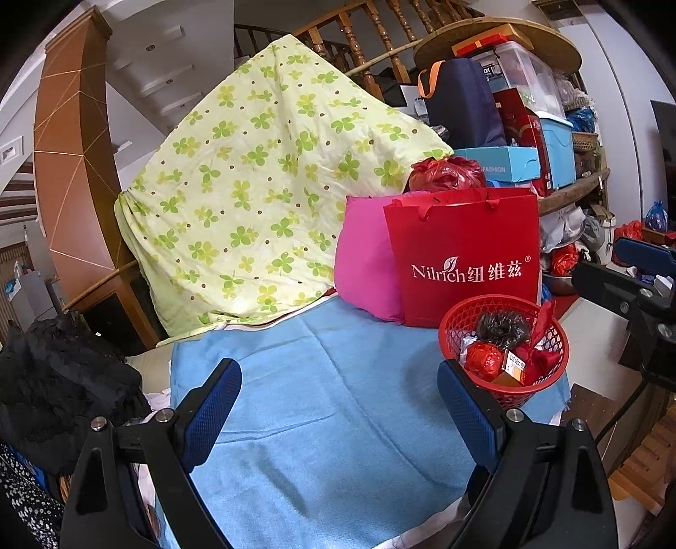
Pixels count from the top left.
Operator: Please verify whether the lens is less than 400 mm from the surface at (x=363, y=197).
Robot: nope
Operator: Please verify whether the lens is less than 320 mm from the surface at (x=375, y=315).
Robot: nope
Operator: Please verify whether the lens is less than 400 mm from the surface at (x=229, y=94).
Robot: nope
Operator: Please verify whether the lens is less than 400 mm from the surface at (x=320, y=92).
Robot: nope
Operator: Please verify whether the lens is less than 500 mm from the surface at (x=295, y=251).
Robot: nope
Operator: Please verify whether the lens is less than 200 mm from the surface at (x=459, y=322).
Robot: nope
